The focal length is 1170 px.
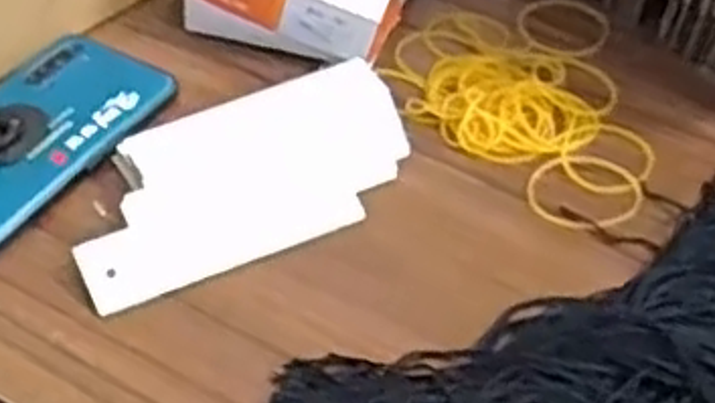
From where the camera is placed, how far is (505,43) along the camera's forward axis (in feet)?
2.050

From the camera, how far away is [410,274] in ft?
1.666

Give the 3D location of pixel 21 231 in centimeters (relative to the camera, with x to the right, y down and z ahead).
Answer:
(-14.8, 1.3, 50.9)

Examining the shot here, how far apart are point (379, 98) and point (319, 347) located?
0.474 ft

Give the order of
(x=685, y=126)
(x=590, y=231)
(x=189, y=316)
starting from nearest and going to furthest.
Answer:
(x=189, y=316), (x=590, y=231), (x=685, y=126)

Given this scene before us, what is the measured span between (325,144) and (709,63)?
8.39 inches

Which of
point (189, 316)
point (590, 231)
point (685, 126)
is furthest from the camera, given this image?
point (685, 126)

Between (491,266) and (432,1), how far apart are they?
20.2cm

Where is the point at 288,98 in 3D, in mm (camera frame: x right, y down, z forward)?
(-33, -49, 555)

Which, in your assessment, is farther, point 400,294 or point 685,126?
point 685,126

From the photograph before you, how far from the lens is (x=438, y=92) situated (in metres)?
0.586

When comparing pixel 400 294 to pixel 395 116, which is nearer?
pixel 400 294

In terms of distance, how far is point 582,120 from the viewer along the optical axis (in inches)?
22.82

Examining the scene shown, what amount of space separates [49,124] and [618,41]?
301mm

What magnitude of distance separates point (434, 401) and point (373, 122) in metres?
0.169

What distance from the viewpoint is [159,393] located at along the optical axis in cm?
45.1

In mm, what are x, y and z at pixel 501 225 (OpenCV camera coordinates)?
(65, 11, 530)

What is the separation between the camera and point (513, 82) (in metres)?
0.593

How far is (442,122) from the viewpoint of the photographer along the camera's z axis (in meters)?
0.571

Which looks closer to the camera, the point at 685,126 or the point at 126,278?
the point at 126,278

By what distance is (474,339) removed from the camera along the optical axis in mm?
480

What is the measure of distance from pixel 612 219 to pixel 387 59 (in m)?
0.152

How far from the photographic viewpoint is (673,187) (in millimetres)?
550
